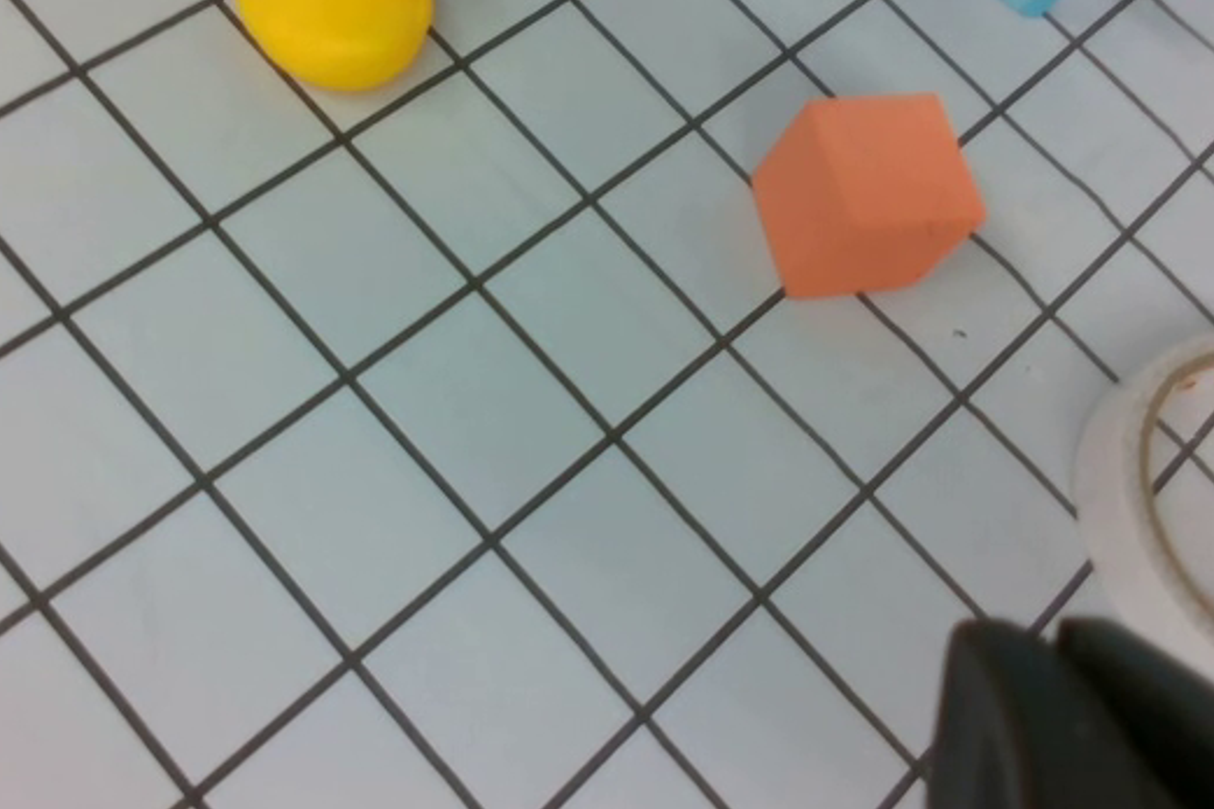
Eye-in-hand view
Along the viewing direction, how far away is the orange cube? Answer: 33.1 cm
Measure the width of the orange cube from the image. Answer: 5.0 cm
